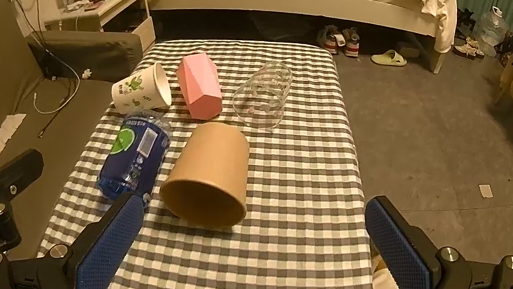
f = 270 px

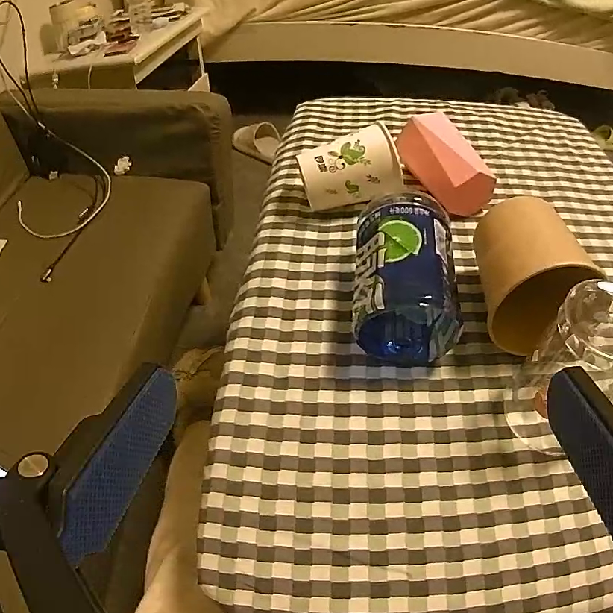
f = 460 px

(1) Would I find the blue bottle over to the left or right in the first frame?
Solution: left
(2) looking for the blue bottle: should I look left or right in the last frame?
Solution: right
